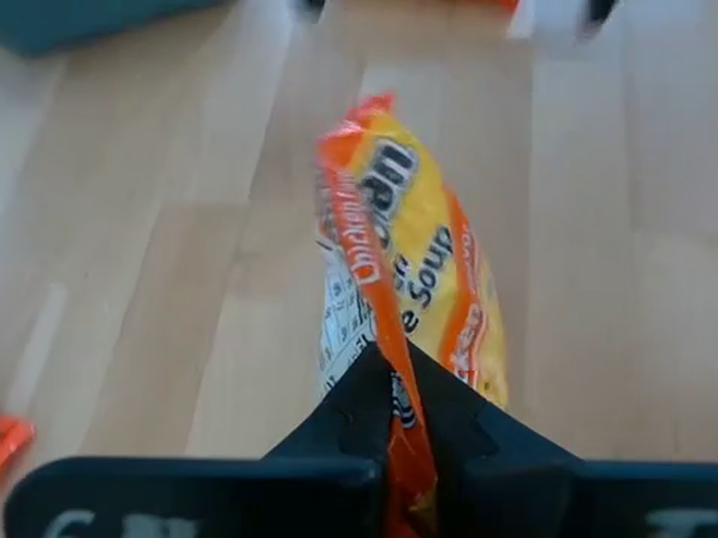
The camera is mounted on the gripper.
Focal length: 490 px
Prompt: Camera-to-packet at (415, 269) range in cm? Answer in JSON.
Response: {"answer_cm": 14}

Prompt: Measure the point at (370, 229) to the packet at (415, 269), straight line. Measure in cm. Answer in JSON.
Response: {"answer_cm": 3}

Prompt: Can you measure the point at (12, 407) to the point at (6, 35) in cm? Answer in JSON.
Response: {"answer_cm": 22}

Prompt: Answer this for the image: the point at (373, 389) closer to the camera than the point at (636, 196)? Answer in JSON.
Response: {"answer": true}

